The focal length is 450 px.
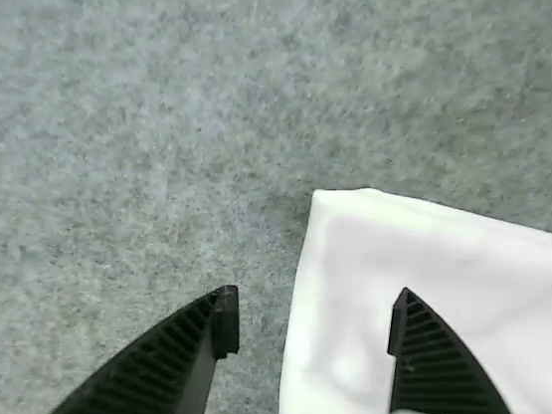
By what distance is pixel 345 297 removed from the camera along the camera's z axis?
15.7 cm

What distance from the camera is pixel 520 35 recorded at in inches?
5.47

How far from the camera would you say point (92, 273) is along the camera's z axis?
151mm

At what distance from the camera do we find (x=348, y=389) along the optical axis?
0.166m

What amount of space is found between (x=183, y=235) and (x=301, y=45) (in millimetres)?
71

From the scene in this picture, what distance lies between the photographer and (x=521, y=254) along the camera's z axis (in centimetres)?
15.3

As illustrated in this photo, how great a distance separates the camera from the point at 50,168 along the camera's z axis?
14.2 cm

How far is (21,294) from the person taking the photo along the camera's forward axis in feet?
0.498

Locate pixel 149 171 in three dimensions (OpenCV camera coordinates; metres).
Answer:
(-0.040, -0.011, 0.143)

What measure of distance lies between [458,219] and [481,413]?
8.1cm

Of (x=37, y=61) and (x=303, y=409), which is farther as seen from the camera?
(x=303, y=409)

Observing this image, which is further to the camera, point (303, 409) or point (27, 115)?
point (303, 409)

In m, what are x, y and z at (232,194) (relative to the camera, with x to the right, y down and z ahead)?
(-0.014, -0.004, 0.147)

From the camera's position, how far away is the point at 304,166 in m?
0.146

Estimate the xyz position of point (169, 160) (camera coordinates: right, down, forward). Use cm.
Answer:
(-3.4, -1.5, 14.3)

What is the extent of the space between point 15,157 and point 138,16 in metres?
0.059

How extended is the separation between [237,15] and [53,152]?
2.80 inches

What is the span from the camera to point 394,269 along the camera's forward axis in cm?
15.5

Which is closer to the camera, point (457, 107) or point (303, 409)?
point (457, 107)

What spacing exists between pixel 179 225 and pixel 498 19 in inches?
4.56

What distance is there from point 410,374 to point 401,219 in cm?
6.6
